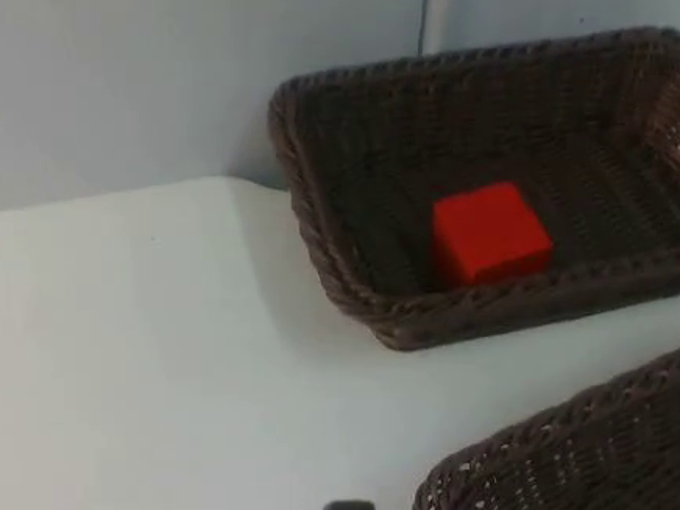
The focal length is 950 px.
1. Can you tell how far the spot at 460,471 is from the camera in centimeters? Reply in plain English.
I'd say 41.7 centimetres.
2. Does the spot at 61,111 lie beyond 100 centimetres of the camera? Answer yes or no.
no
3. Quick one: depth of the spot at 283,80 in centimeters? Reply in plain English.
Depth: 58.0 centimetres.
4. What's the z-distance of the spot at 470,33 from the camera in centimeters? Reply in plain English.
That's 60.0 centimetres.
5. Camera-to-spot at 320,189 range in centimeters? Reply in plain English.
Around 52.4 centimetres.
